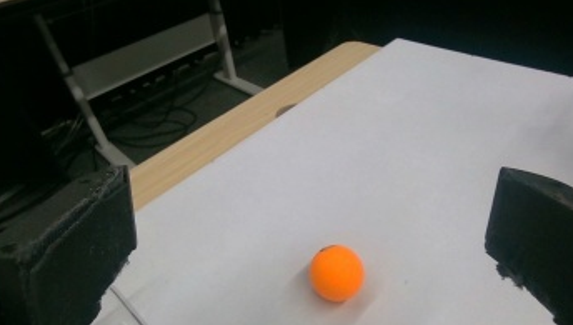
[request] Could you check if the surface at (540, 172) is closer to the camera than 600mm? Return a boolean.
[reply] True
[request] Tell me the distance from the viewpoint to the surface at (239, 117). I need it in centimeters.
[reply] 52.4cm
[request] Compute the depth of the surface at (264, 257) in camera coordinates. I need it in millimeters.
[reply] 319mm
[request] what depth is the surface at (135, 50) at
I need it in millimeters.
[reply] 1576mm
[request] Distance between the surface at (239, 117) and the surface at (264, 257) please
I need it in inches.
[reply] 10.1in
